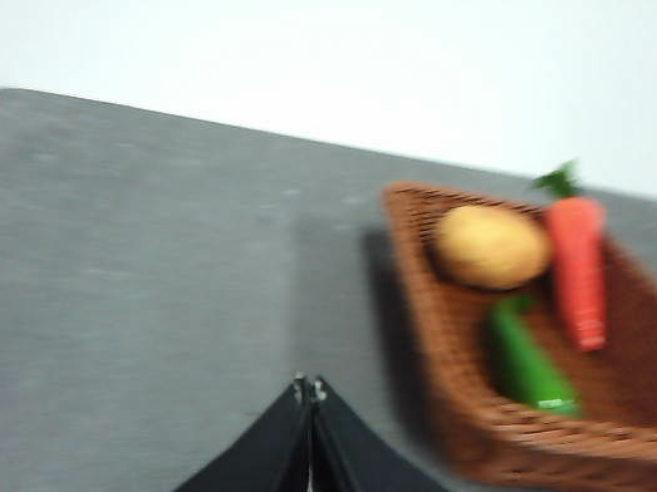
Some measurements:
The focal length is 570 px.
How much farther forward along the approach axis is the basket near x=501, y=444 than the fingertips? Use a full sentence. The gripper's remaining advance to be level with the basket near x=501, y=444 is 103 millimetres.
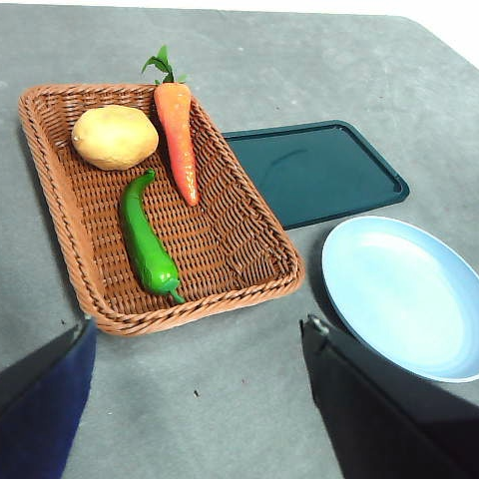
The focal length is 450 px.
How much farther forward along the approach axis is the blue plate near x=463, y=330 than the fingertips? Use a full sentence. The gripper's remaining advance to be level with the blue plate near x=463, y=330 is 294 millimetres.
